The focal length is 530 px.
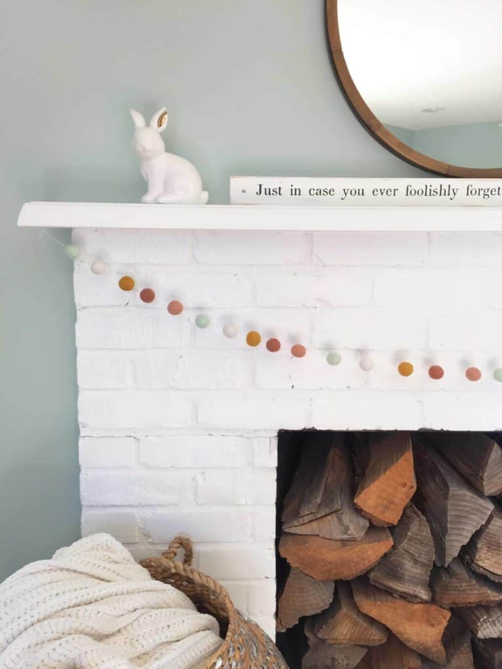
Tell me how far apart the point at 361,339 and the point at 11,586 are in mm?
670

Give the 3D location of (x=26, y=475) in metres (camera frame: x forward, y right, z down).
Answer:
(1.05, -0.44, 0.28)

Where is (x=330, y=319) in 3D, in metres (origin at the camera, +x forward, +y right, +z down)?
(0.96, 0.14, -0.03)

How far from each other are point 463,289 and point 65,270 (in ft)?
2.38

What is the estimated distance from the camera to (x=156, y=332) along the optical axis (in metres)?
0.97

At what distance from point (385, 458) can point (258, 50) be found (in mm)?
785

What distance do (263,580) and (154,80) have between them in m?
0.96

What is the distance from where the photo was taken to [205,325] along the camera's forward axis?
0.94m

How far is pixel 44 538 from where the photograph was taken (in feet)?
3.52

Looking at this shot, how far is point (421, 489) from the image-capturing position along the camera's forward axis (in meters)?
1.11

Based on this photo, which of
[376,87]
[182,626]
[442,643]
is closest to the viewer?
[182,626]

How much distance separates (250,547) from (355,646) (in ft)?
0.99

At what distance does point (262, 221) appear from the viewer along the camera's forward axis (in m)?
0.82

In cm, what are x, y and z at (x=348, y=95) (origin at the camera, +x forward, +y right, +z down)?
(92, 17, -41)

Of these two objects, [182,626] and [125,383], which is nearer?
[182,626]

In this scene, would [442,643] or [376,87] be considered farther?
[442,643]

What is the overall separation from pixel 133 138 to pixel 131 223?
0.14m

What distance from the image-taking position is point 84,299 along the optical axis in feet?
3.16

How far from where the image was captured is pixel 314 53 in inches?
36.6

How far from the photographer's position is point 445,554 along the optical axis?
1007 mm

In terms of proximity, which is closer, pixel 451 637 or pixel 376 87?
pixel 376 87

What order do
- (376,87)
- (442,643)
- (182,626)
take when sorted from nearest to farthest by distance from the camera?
(182,626) < (376,87) < (442,643)

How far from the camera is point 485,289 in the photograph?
0.95m
